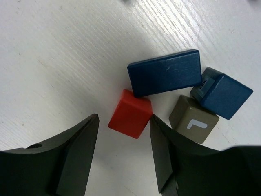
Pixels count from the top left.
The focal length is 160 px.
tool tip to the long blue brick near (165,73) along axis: 2.1 centimeters
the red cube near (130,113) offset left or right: Right by 0.6 centimeters
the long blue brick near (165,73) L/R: Right
